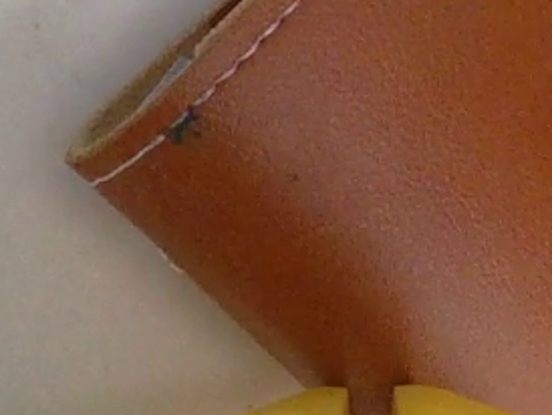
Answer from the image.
(1) More than 12 centimetres between the camera and the surface at (301, 142)?
(A) No (B) Yes
Solution: (A) No
(2) Can you measure the surface at (11, 133) to the surface at (301, 142)?
(A) 0.6 centimetres (B) 1.7 centimetres (C) 3.0 centimetres (D) 1.0 centimetres
Solution: (C) 3.0 centimetres
(3) Camera distance of the surface at (436, 69)?
(A) 51.5 centimetres (B) 15.4 centimetres (C) 28.2 centimetres (D) 8.4 centimetres
Solution: (D) 8.4 centimetres
(4) distance from camera to the surface at (480, 293)?
(A) 30.5 centimetres (B) 9.4 centimetres (C) 16.9 centimetres (D) 5.2 centimetres
Solution: (B) 9.4 centimetres
(5) Estimate how far from the lens the surface at (436, 107) is.
(A) 22.4 centimetres (B) 36.3 centimetres (C) 8.5 centimetres (D) 13.8 centimetres
Solution: (C) 8.5 centimetres
(6) From the camera, how far is the surface at (532, 248)?
(A) 15.3 centimetres (B) 9.5 centimetres
Solution: (B) 9.5 centimetres
(7) Measure the straight-line distance from the surface at (325, 333) to the surface at (436, 107).
Solution: 2.7 centimetres
(8) How far from the camera would you say the surface at (11, 133) is?
(A) 4.4 centimetres (B) 8.5 centimetres (C) 2.3 centimetres
Solution: (B) 8.5 centimetres
